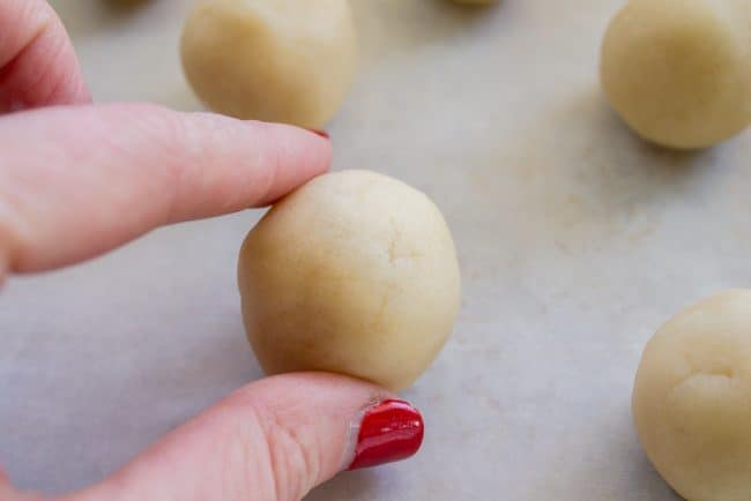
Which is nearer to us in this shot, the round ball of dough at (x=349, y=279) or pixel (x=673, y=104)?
the round ball of dough at (x=349, y=279)
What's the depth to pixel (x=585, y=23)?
0.243m
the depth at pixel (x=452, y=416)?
0.201m
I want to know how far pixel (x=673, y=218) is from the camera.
0.220m
